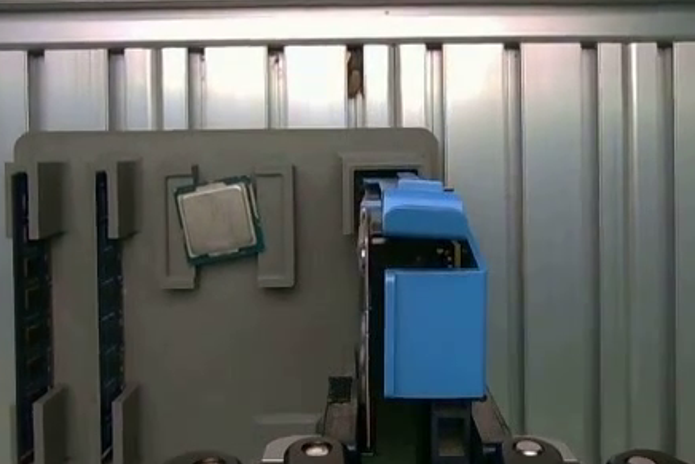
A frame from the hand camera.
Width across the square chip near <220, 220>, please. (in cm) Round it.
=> 4 cm
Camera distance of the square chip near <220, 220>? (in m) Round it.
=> 0.29 m
